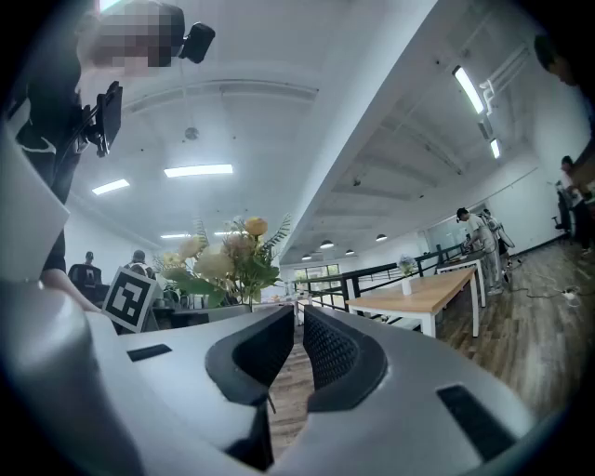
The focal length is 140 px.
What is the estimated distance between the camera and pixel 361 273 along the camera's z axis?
152.7cm

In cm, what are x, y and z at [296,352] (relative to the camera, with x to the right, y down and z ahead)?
(-2.7, 159.5, 162.5)

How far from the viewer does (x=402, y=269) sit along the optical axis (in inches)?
35.62

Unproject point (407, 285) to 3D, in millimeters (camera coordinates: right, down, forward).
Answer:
(810, 357, 855)

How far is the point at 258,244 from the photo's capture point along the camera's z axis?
0.743 ft

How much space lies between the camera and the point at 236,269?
20.1 centimetres

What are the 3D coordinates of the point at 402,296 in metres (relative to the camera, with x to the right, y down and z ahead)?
(0.802, 0.452, 0.893)

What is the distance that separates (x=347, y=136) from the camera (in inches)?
43.68

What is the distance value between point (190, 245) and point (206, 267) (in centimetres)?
4.8

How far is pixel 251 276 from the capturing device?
0.212 m

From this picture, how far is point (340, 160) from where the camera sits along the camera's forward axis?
4.473ft

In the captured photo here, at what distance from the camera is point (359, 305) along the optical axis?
1.028 m

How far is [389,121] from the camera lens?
75.03 inches
